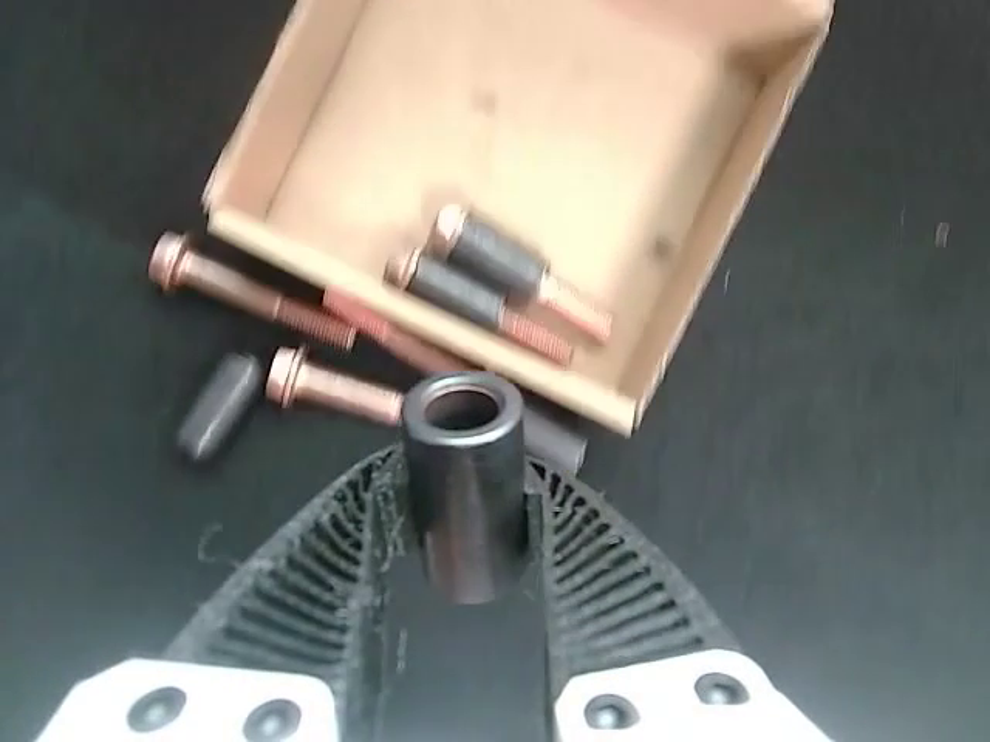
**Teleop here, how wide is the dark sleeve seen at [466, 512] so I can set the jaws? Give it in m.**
0.019 meters

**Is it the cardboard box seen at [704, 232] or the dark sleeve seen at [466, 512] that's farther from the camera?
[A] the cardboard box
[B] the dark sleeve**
A

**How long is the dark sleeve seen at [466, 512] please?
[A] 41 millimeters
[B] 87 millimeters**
A

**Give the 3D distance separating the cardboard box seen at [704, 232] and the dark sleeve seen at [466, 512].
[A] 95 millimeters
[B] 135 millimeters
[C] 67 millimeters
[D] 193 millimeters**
D

